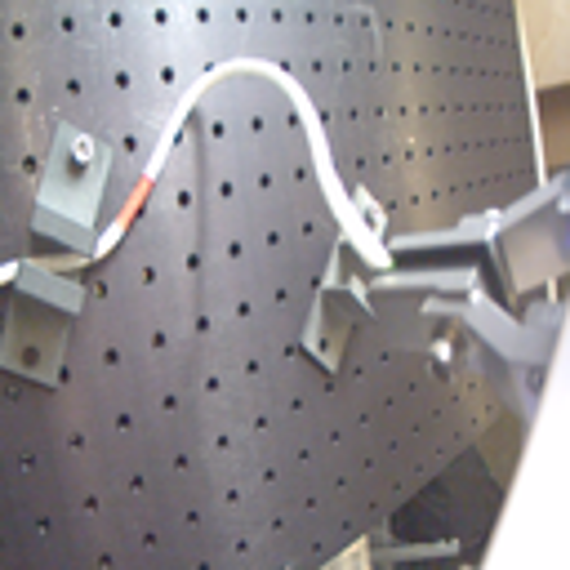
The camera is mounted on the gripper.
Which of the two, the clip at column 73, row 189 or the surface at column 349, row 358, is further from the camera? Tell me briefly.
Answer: I'd go with the surface at column 349, row 358.
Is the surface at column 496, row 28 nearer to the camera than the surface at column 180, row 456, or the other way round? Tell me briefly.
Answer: Going with the surface at column 180, row 456.
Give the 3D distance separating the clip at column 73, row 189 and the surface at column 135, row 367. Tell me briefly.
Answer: Roughly 2.8in in a straight line.
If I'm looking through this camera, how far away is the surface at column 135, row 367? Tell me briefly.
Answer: Estimated at 8.6in.
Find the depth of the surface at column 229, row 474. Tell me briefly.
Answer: The depth is 9.7in.
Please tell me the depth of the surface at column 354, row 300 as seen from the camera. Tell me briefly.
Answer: Roughly 10.4in from the viewpoint.
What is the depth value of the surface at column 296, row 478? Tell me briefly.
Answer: Its depth is about 10.7in.
